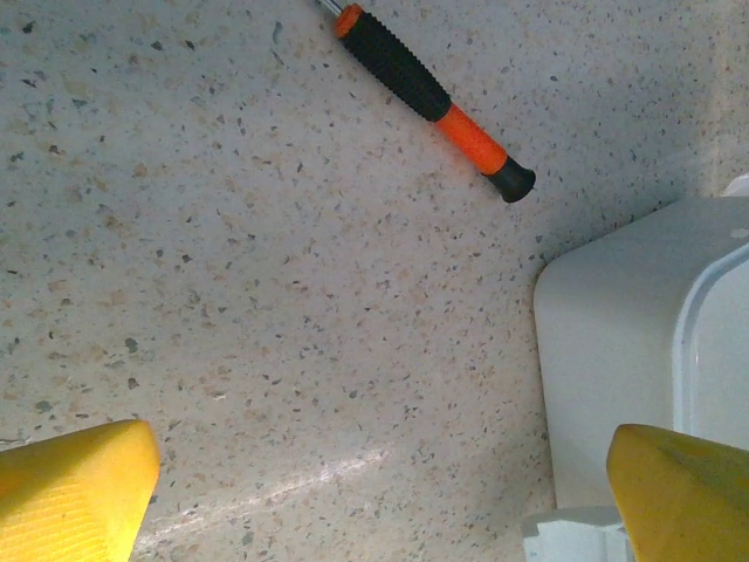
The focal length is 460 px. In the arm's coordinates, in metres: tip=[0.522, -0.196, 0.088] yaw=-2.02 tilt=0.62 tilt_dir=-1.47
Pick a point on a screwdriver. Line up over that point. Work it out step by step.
Screwdriver: pixel (365, 38)
Where the gripper would land: (270, 352)
Offset right in the picture ≈ 0.030 m
Offset up in the picture ≈ 0.101 m
Picture right, in the arm's axes = (cos(yaw), sin(yaw)) = (cos(-2.02), sin(-2.02)) = (-0.434, -0.901)
Picture up, in the arm's axes = (-sin(yaw), cos(yaw)) = (0.901, -0.434)
Move = offset right · picture right + offset up · picture up = 0.030 · (-0.434, -0.901) + 0.101 · (0.901, -0.434) = (0.078, -0.071) m
Goal = tip + move = (0.522, -0.196) + (0.078, -0.071) = (0.600, -0.267) m
Length of the move = √(0.078² + (-0.071)²) = 0.105 m
Lined up before moving (within 0.02 m)? 0.105 ≥ 0.02, so no
